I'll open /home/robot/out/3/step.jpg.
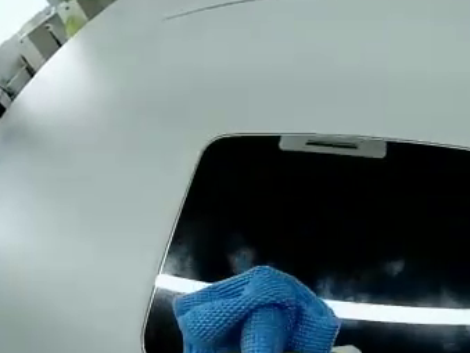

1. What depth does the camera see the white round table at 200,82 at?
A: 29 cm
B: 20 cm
A
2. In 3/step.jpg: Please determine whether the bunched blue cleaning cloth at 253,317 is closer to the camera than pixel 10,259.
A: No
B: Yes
B
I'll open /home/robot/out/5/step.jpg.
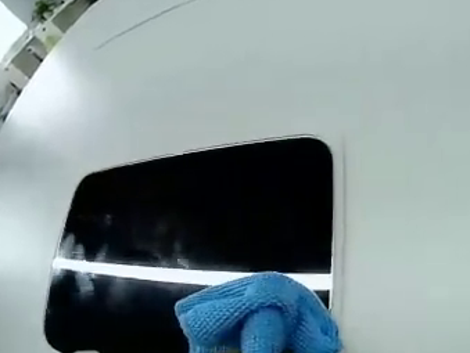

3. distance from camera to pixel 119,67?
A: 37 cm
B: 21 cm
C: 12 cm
A
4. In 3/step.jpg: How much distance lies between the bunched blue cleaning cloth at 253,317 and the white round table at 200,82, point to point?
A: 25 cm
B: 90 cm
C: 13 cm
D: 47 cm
A
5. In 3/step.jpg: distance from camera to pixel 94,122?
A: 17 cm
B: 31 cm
B
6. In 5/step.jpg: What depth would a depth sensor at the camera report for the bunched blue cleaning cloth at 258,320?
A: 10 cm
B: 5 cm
A
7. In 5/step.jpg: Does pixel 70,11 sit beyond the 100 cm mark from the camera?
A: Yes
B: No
A
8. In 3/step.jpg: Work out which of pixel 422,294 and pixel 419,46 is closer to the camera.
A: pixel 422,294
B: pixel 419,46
A
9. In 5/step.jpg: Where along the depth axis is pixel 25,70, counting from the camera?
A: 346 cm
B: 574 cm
A
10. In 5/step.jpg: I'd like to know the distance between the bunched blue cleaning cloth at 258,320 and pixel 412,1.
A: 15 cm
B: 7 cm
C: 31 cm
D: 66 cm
C
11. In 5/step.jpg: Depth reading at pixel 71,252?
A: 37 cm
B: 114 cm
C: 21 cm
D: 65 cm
C
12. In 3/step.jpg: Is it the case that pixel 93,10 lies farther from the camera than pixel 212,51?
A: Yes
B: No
A
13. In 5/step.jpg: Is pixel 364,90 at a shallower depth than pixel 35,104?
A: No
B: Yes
B
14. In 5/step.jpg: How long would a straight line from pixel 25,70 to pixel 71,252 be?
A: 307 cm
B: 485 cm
B
